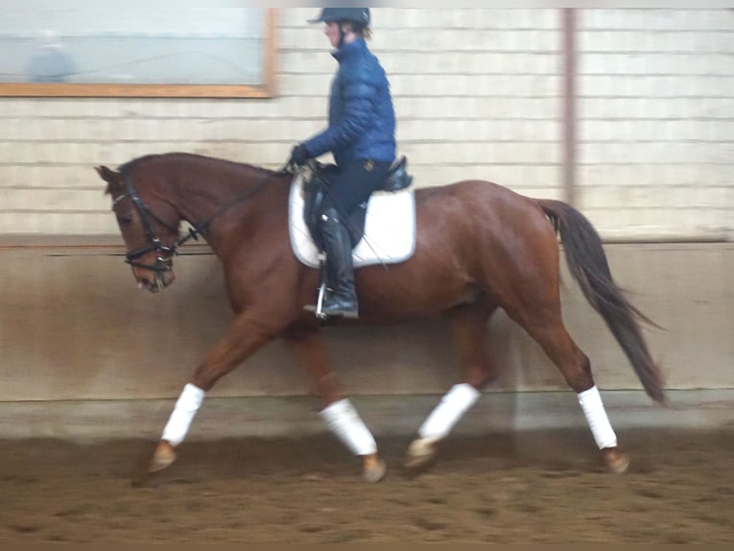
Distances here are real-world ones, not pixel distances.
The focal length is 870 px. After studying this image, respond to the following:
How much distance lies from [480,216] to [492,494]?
163cm

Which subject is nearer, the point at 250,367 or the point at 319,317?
the point at 319,317

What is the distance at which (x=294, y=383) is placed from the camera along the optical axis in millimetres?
6094

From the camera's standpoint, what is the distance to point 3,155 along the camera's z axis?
6423 millimetres

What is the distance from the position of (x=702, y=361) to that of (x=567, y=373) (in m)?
1.48

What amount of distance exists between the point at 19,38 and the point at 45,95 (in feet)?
1.54

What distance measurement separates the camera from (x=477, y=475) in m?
5.28

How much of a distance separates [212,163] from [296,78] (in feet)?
4.56

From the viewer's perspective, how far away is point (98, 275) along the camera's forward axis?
6.05 meters

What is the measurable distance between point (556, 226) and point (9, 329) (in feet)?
12.4

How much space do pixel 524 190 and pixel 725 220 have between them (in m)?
1.57

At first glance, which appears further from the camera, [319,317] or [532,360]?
[532,360]

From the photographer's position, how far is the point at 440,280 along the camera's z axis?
531cm

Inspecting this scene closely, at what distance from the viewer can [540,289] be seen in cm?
525

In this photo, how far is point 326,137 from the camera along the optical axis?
505cm

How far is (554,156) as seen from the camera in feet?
21.7

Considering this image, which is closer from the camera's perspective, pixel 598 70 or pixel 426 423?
pixel 426 423

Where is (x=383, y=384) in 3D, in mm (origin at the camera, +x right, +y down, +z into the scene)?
(115, 765, 6137)

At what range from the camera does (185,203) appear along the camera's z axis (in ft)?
17.6

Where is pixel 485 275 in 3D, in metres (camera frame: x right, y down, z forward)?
(0.72, 0.00, 5.30)

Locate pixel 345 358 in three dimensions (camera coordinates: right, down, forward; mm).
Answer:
(-148, 583, 6129)
